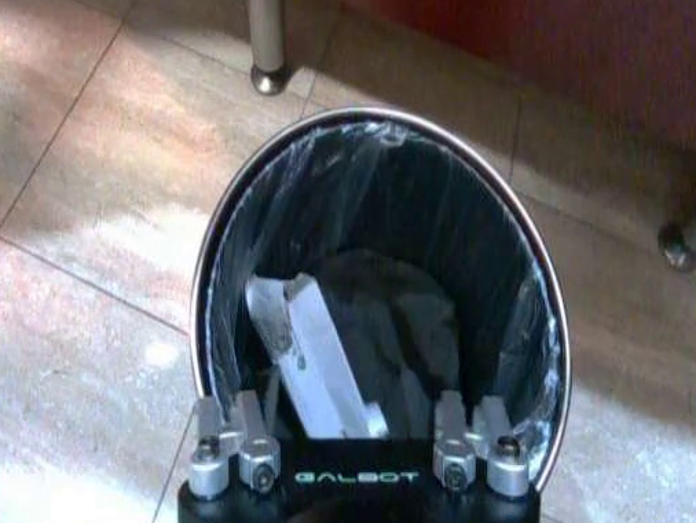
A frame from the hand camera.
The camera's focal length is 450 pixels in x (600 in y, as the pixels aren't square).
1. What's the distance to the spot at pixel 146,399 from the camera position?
505 millimeters
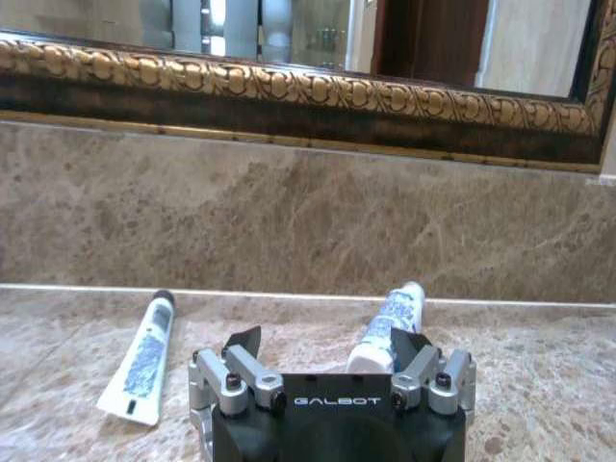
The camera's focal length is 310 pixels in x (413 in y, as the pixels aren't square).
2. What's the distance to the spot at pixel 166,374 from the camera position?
229 millimeters
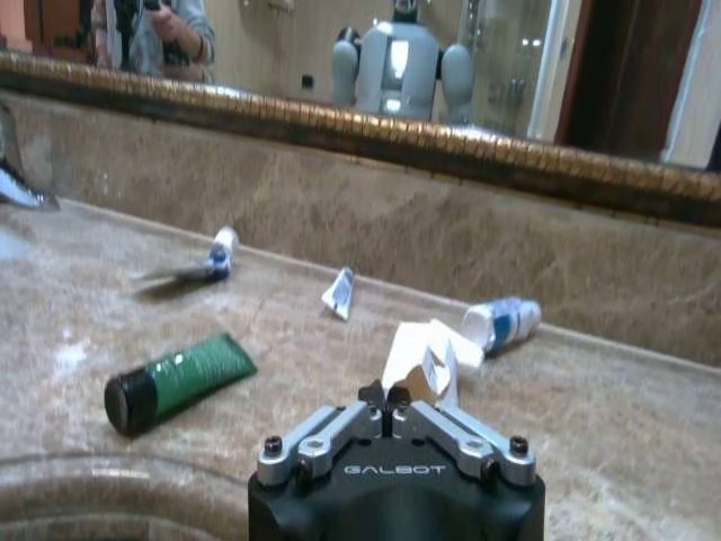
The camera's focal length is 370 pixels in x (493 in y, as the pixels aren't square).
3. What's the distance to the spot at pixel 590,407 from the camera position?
327 millimeters
